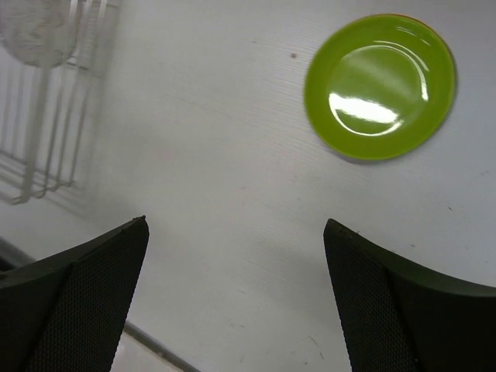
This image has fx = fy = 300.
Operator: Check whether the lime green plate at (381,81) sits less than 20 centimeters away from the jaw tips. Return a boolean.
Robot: false
